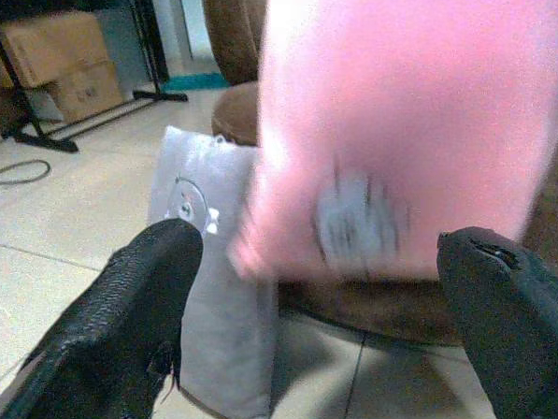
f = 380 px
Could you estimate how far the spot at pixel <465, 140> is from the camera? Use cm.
I'd say 27.3cm.
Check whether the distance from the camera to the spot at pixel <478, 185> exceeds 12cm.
yes
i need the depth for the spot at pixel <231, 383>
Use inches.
Looks like 20.3in.
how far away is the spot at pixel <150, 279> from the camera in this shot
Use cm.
I'd estimate 7.0cm.
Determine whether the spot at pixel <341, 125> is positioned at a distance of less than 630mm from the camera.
yes
